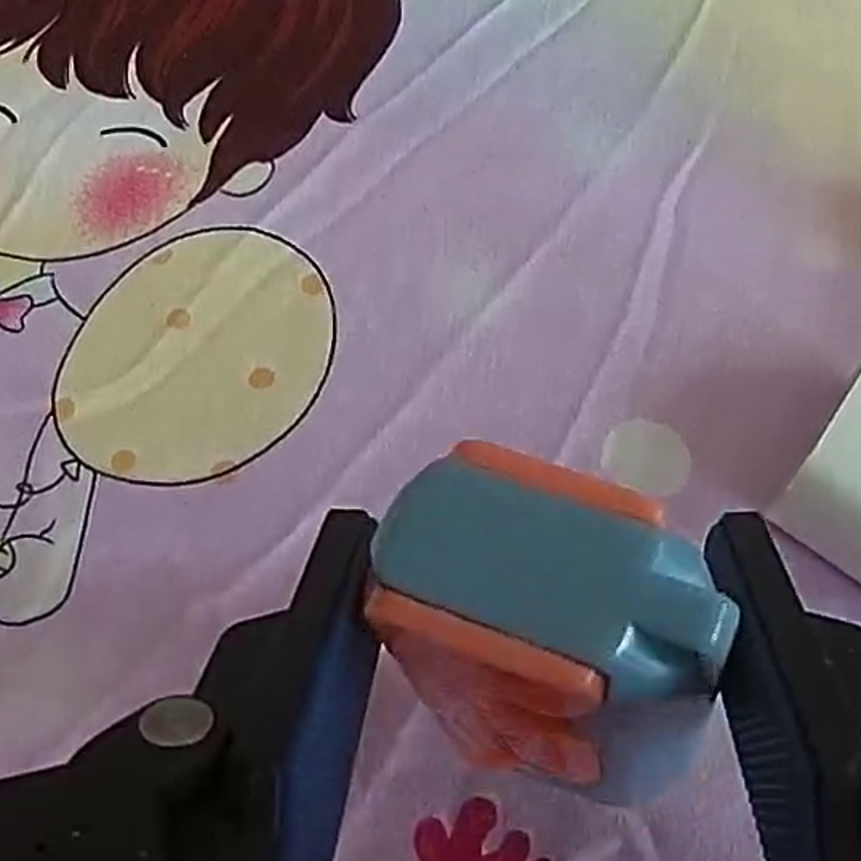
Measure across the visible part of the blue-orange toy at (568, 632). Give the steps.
Physical span ≈ 3.9 cm
Edge pixels: (373, 569), (717, 680)
Apparent span = √((717 − 373)² + (680 − 569)²) = 361 px
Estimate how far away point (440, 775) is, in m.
0.159
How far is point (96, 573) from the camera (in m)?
0.174
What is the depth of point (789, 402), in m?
0.211
